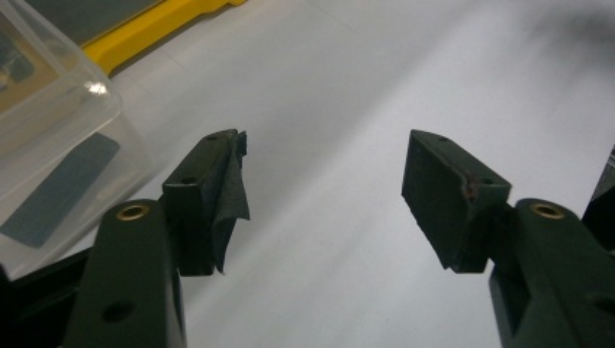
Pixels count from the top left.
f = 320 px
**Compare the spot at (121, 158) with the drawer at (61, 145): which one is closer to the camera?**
drawer at (61, 145)

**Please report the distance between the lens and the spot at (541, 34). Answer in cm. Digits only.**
28

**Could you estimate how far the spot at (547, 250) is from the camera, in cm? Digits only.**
6

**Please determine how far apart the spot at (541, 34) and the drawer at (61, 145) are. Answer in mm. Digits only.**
360

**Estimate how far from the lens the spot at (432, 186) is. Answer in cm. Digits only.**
9

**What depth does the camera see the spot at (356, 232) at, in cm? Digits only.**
19

